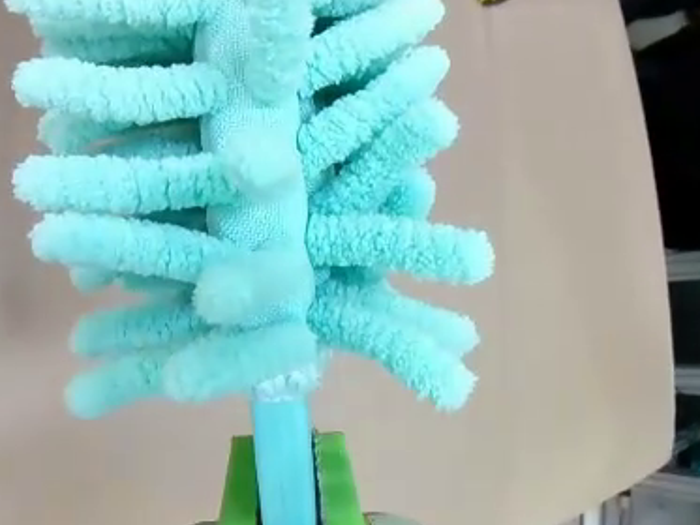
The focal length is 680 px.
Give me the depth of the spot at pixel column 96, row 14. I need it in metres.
0.081 metres

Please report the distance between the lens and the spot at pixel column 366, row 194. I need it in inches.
4.1 inches

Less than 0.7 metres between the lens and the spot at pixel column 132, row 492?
yep

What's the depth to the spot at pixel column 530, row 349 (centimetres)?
47.8 centimetres

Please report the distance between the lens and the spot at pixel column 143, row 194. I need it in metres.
0.086 metres

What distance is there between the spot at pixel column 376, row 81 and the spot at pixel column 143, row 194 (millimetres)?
39 millimetres

